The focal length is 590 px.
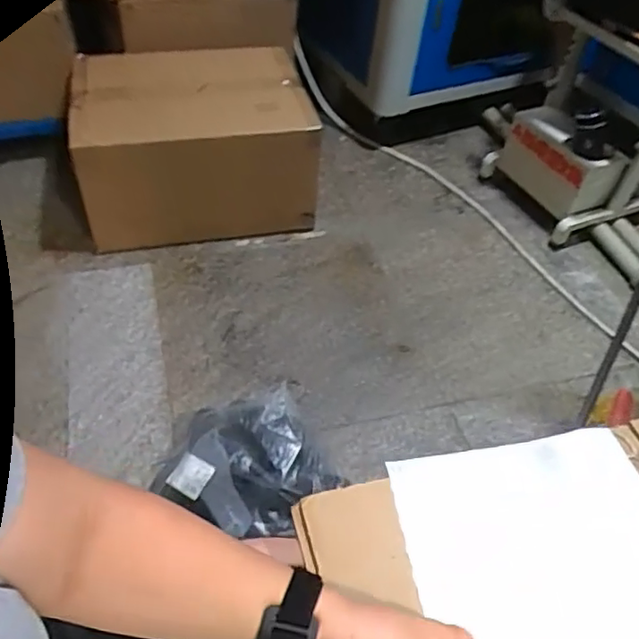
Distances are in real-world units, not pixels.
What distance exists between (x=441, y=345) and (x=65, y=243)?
1.06 meters

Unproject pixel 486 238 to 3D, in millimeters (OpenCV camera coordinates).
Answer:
(497, -241, 1768)

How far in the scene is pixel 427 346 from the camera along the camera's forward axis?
1.46m

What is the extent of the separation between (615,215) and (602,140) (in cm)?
23.9

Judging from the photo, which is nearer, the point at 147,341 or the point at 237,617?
the point at 237,617

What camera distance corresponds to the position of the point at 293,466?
1011mm

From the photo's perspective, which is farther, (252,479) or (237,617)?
(252,479)

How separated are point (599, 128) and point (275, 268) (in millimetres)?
954

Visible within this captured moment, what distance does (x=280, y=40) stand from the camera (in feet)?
6.15

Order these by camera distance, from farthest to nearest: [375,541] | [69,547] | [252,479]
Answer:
[252,479] > [375,541] > [69,547]

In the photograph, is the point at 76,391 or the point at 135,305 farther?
the point at 135,305

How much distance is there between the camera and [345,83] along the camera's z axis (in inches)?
75.51

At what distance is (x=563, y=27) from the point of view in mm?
1739

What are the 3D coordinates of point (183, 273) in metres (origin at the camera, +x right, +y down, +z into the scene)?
(-0.377, -0.128, 1.651)

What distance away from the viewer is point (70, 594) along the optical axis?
357 millimetres

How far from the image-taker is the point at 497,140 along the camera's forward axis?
78.87 inches

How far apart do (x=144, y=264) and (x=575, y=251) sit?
1256mm

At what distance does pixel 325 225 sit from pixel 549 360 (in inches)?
28.52

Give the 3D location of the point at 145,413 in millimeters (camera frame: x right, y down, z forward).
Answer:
(-388, 210, 1324)

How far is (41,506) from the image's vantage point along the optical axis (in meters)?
0.36

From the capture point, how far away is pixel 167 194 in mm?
1588

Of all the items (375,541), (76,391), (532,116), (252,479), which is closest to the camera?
(375,541)

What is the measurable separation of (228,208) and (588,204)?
1.03 meters
